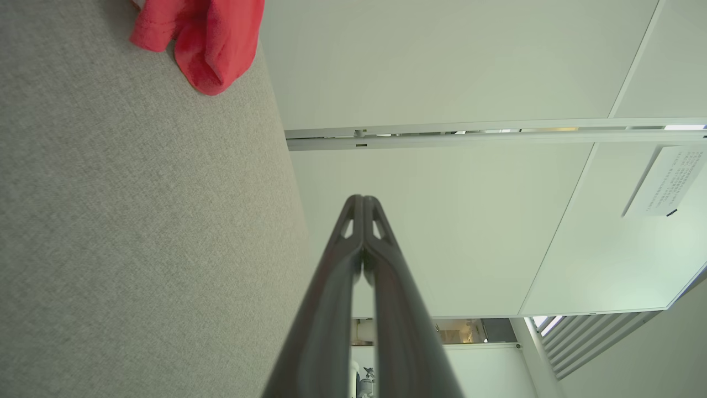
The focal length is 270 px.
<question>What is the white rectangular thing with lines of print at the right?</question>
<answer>It looks like a sheet of paper with printed text, attached to a pale panel.</answer>
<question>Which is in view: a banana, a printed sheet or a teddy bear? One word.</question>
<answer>Sheet</answer>
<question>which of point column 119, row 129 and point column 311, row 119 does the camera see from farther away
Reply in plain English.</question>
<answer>Between point column 119, row 129 and point column 311, row 119, the one lying at greater depth is point column 311, row 119.</answer>
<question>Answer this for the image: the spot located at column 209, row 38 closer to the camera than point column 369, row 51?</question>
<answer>yes</answer>
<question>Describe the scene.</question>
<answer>A closed two-fingered gripper points into the view over a grey, textured surface, with a bright red, fabric-like item at the top left. Large pale panels fill much of the right side, one with a printed sheet on it. The view appears to be turned sideways, and part of a room shows beyond the panels at the bottom right.</answer>
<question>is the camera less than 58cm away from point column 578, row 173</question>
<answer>no</answer>
